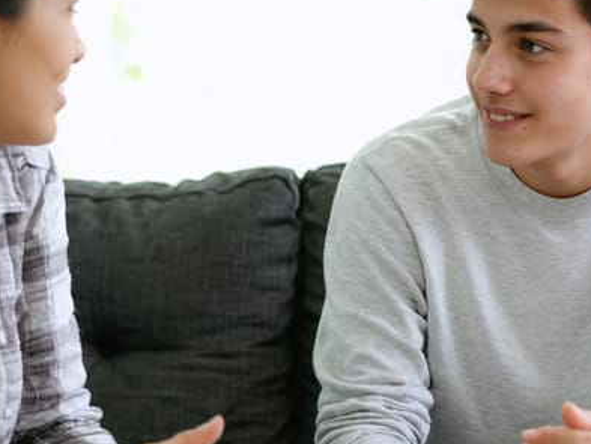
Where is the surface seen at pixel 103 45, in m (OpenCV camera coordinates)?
(-0.39, -0.36, 2.93)

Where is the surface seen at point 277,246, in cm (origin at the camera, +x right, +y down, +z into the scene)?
(-3, 4, 216)

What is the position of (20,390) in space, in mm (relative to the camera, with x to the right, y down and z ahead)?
(-288, 176, 1513)

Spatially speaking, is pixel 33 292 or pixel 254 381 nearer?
pixel 33 292

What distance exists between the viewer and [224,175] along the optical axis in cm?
226

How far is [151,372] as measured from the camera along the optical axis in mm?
2117

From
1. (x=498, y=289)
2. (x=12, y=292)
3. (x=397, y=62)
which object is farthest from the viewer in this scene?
(x=397, y=62)

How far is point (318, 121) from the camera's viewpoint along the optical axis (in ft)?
9.52

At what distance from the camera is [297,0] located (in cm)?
288

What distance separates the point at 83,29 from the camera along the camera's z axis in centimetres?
293

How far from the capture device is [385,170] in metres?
1.84

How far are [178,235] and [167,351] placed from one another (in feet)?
0.57

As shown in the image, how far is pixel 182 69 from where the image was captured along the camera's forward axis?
115 inches

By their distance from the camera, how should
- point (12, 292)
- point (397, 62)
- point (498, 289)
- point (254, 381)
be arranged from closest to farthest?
1. point (12, 292)
2. point (498, 289)
3. point (254, 381)
4. point (397, 62)

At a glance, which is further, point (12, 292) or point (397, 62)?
point (397, 62)

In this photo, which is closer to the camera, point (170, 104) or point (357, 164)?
point (357, 164)

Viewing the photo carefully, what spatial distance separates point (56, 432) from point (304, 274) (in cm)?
69

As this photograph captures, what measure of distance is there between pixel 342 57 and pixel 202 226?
837 mm

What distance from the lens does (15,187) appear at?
1540 mm

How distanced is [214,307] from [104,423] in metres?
0.23

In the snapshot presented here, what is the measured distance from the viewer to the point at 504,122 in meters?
1.76

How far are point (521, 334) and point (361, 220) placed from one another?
25 centimetres

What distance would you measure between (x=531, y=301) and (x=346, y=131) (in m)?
1.16
